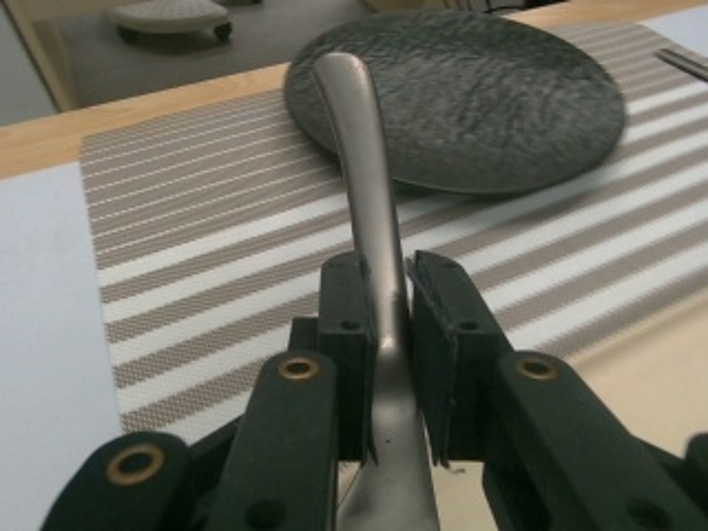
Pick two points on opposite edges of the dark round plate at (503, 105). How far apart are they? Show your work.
Actual size ≈ 20.0 cm
Edge pixels: (286, 102), (622, 102)
Size in pixels = 622 − 286 = 336 px
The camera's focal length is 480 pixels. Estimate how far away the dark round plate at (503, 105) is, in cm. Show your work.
Distance from the camera = focal length × actual size ÷ size in pixels = 480 × 20.0 ÷ 336 = 28.6 cm
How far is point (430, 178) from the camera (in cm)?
24.4
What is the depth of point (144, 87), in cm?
145.5
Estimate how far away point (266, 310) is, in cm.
21.5
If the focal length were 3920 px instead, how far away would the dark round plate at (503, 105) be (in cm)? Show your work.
Distance from the camera = focal length × actual size ÷ size in pixels = 3920 × 20.0 ÷ 336 = 233.3 cm
